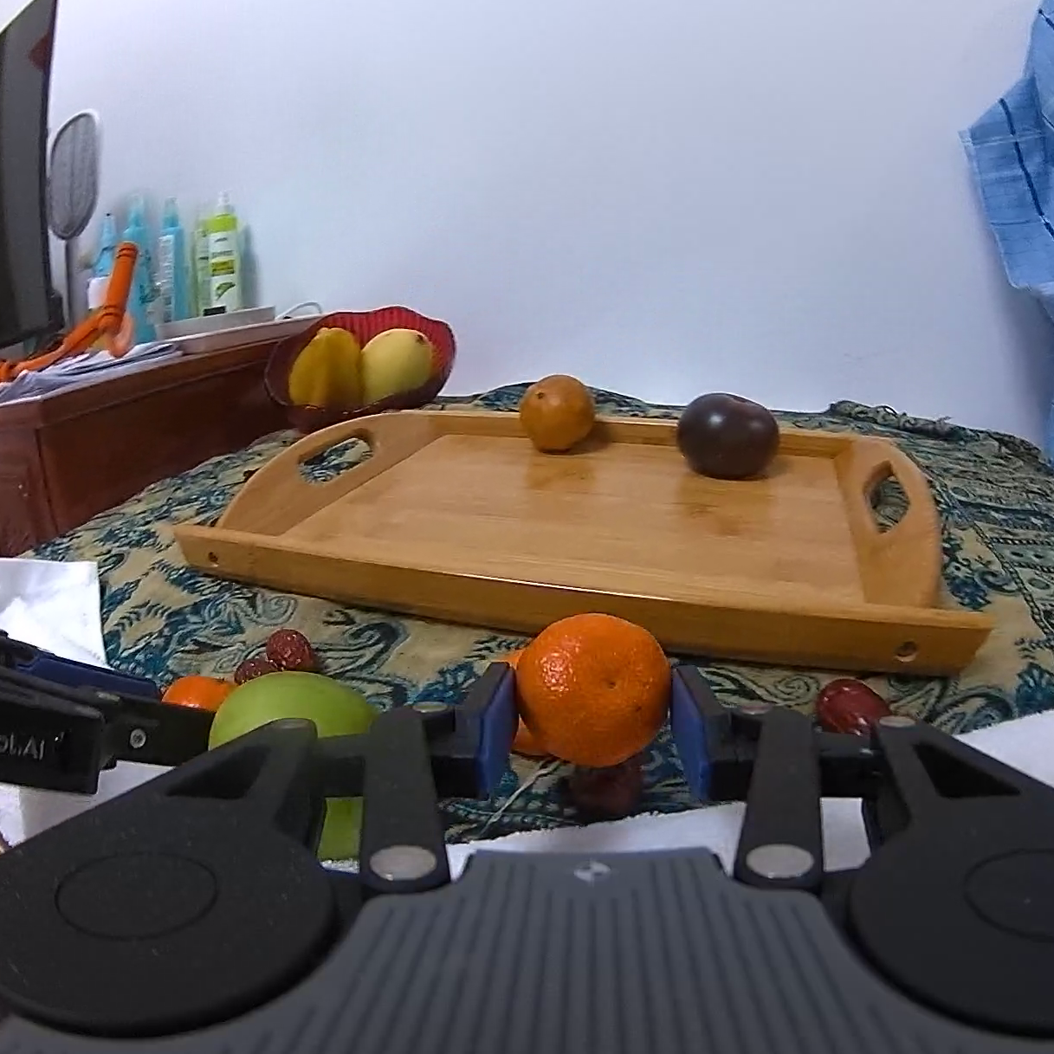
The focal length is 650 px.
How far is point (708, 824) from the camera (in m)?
0.159
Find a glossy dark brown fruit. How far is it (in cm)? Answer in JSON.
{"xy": [844, 706], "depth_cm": 19.3}
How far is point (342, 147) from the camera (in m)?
0.796
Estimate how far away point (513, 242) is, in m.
0.800
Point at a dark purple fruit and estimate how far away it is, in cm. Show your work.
Location: (729, 436)
Opposite edges: (677, 436), (779, 436)
Apparent span = 779 - 677 = 102 px
True span ≈ 6.4 cm
Distance from the camera = focal length · true span / apparent span = 650 · 6.4 / 102 = 40.8 cm
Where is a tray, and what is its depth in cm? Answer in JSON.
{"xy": [455, 522], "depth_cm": 34.5}
